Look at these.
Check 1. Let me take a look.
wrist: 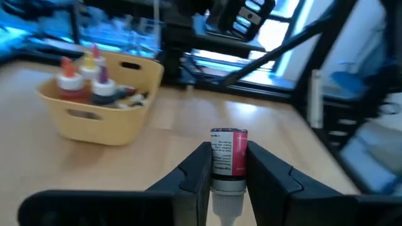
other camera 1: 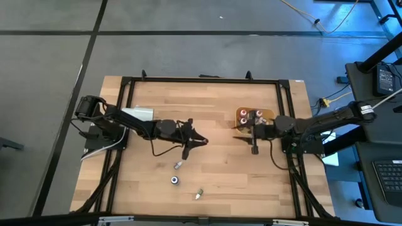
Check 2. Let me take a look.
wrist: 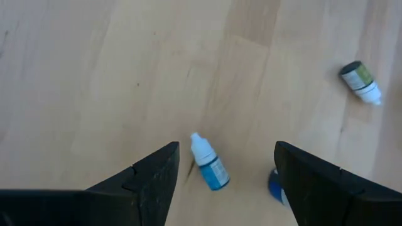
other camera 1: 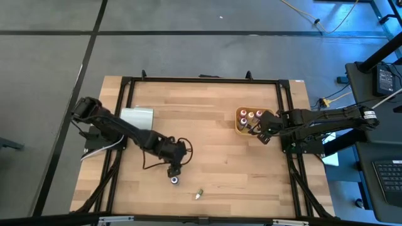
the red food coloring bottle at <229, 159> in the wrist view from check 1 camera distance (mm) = 92
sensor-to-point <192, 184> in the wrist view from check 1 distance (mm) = 62
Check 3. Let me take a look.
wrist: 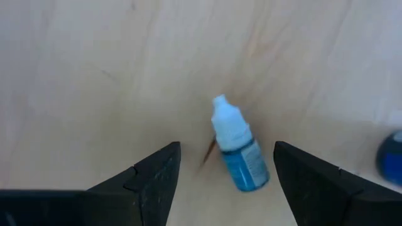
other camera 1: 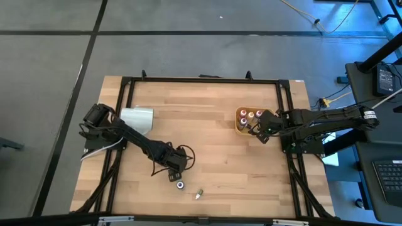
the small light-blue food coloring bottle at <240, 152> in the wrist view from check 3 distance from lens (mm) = 97
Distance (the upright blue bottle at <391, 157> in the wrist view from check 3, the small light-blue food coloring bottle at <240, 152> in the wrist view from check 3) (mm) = 91
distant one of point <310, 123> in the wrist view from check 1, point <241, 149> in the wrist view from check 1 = point <310, 123> in the wrist view from check 1
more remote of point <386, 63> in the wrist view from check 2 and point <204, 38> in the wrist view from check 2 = point <386, 63> in the wrist view from check 2
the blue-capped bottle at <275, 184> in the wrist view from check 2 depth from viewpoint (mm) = 183
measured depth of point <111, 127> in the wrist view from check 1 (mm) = 284
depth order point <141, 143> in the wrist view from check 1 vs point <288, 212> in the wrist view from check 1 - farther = point <141, 143> in the wrist view from check 1
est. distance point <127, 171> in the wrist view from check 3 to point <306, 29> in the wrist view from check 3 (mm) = 111
